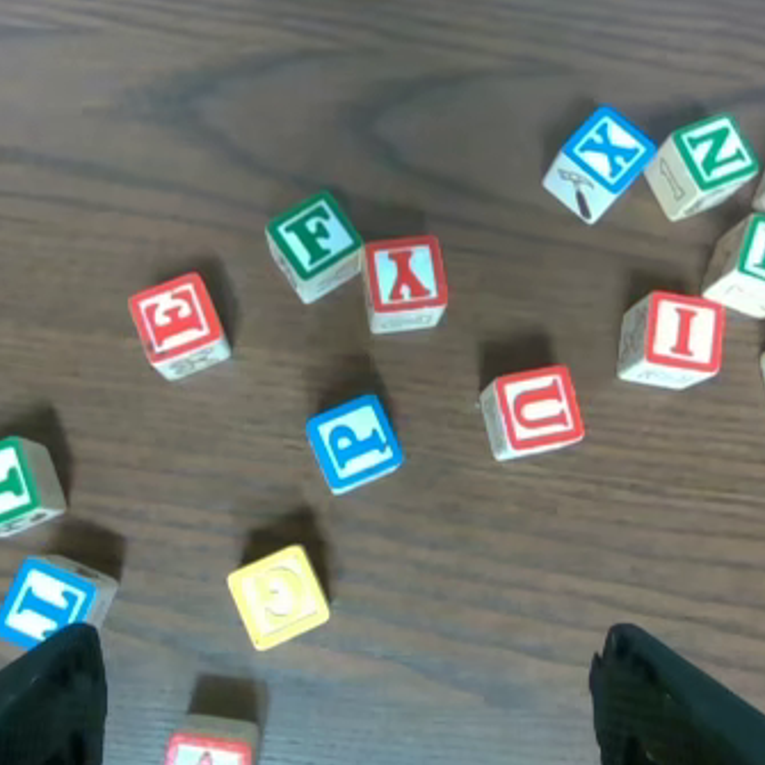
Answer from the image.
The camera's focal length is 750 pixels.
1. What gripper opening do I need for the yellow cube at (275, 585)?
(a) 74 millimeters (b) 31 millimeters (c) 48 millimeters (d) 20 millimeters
(b)
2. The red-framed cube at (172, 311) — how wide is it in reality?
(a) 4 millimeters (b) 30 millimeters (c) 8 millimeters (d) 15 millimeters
(b)
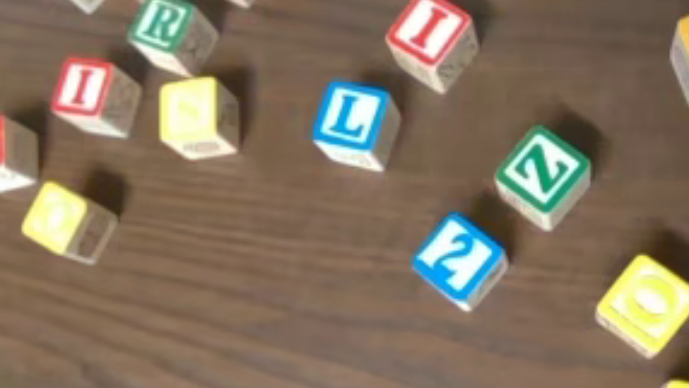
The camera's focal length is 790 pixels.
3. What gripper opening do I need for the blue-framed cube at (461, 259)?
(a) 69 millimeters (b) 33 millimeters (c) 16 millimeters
(b)
